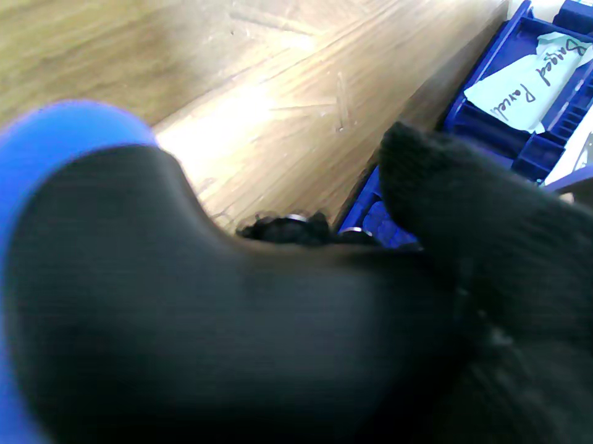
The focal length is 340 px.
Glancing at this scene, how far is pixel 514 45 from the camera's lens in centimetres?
38.9

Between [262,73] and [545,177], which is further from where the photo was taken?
[545,177]

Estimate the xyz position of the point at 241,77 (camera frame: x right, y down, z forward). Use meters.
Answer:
(-0.026, -0.069, 0.161)

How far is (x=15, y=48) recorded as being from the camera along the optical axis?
0.322 ft

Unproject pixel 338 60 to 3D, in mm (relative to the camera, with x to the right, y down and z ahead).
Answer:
(27, -102, 209)

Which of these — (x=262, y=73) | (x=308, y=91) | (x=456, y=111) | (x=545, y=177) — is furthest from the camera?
(x=456, y=111)

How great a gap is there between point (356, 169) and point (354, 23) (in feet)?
0.448

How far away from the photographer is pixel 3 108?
0.104m

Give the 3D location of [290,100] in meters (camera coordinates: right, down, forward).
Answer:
(-0.003, -0.071, 0.195)

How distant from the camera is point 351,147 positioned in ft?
0.934

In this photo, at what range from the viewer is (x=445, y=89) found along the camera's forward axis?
38.2cm

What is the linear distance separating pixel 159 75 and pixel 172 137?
0.027m

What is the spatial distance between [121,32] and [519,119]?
0.411 metres

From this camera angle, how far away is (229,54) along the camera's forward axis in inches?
5.88

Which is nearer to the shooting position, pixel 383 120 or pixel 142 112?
pixel 142 112

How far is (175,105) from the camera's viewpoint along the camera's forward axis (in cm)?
14.4

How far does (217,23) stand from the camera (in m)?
0.137

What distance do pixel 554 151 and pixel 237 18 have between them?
1.212ft

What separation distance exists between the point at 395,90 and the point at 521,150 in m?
0.189

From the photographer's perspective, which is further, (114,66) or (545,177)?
(545,177)

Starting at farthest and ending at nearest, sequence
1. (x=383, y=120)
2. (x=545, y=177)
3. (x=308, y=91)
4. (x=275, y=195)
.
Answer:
1. (x=545, y=177)
2. (x=383, y=120)
3. (x=275, y=195)
4. (x=308, y=91)

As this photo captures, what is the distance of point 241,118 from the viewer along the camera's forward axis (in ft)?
0.576

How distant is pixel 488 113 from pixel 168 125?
1.225 feet
